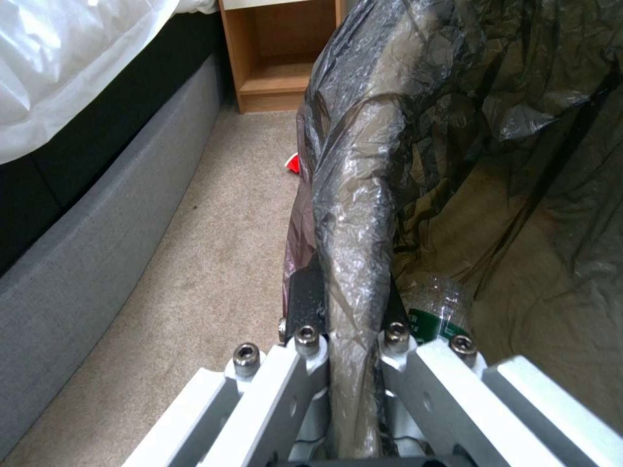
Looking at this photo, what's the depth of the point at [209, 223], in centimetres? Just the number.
78.0
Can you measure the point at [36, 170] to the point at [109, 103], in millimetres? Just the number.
176
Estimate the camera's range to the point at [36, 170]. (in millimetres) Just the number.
512
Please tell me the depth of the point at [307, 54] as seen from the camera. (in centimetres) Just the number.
119.6
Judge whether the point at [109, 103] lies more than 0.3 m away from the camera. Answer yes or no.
Yes.
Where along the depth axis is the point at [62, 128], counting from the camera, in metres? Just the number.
0.545
